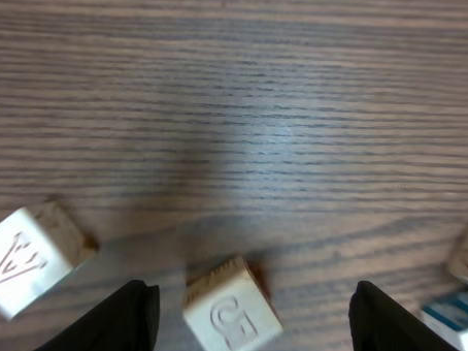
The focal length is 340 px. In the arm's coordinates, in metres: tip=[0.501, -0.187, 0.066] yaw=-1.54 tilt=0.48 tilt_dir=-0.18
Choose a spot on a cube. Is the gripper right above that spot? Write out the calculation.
Cube: pixel (229, 315)
Where the gripper would land: (229, 264)
Error right in the picture: about -0.001 m
Error up in the picture: about -0.017 m
Picture right, in the arm's axes = (cos(yaw), sin(yaw)) = (cos(-1.54), sin(-1.54)) = (0.031, -1.000)
Picture up, in the arm's axes = (-sin(yaw), cos(yaw)) = (1.000, 0.031)
Move = error right * picture right + error up * picture up = -0.001 * (0.031, -1.000) + (-0.017) * (1.000, 0.031) = (-0.017, 0.000) m
New position = tip + move = (0.501, -0.187) + (-0.017, 0.000) = (0.484, -0.187) m
Length of the move = sqrt((-0.017)^2 + 0.000^2) = 0.017 m
Lined up (within 0.02 m)? 0.017 < 0.02, so yes
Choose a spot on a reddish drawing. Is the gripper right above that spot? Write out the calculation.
Reddish drawing: pixel (23, 259)
Where the gripper would land: (229, 264)
Error right in the picture: about -0.077 m
Error up in the picture: about 0.004 m
Picture right, in the arm's axes = (cos(yaw), sin(yaw)) = (cos(-1.54), sin(-1.54)) = (0.031, -1.000)
Picture up, in the arm's axes = (-sin(yaw), cos(yaw)) = (1.000, 0.031)
Move = error right * picture right + error up * picture up = -0.077 * (0.031, -1.000) + 0.004 * (1.000, 0.031) = (0.002, 0.077) m
New position = tip + move = (0.501, -0.187) + (0.002, 0.077) = (0.503, -0.110) m
Length of the move = sqrt(0.002^2 + 0.077^2) = 0.077 m
Lined up (within 0.02 m)? 0.077 >= 0.02, so no
